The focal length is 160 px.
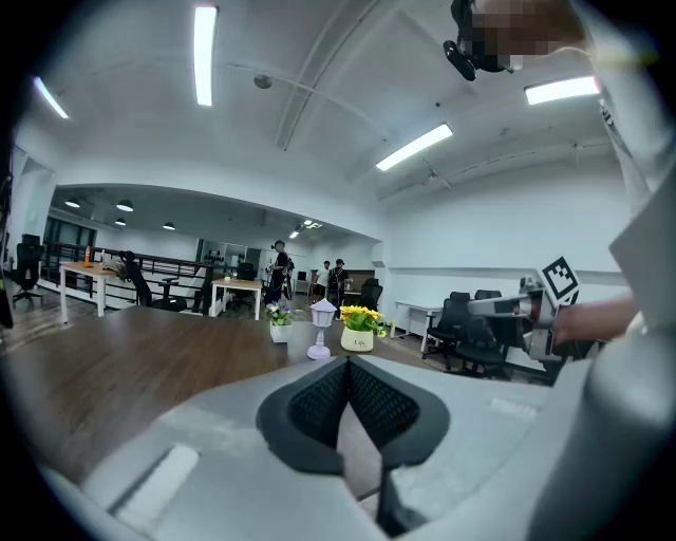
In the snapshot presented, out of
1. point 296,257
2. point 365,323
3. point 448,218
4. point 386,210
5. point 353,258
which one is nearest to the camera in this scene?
point 365,323

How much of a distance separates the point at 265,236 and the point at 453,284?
5545 millimetres

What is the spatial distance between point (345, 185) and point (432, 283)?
273.4 centimetres

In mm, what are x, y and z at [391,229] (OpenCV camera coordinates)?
(1191, -1086, 3672)

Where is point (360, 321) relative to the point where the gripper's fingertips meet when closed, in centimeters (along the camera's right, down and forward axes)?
(6.1, 12.1, 46.3)

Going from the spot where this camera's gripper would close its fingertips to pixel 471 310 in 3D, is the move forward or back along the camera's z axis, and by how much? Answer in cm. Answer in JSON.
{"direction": "forward", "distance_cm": 10.7}

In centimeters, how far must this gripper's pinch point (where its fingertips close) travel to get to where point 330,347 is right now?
52.0

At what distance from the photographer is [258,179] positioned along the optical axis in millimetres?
2413

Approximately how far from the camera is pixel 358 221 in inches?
133.65

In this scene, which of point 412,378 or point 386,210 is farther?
point 386,210

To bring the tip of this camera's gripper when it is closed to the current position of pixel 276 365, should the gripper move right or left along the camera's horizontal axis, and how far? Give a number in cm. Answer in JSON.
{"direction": "left", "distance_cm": 19.2}

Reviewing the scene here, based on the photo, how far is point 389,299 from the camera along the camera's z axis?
3.63m

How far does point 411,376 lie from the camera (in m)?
0.07

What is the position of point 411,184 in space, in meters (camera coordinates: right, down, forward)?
(1.404, -1.832, 2.821)

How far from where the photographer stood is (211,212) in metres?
4.18

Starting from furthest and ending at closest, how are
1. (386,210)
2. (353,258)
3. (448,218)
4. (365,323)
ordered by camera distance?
(353,258) > (386,210) > (448,218) > (365,323)

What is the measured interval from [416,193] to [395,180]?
1.767 ft

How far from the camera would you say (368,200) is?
3.51 m

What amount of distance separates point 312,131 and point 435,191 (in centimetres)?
259.8

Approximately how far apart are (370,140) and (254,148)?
2.14m

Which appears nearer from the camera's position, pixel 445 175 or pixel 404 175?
pixel 445 175

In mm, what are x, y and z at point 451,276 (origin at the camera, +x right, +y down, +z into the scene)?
(1933, 28, 2491)

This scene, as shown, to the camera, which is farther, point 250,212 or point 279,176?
point 250,212

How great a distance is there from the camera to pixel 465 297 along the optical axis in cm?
212.3

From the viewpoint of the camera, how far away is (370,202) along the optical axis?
3540mm

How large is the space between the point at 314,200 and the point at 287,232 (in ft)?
9.63

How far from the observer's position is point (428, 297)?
2.83 m
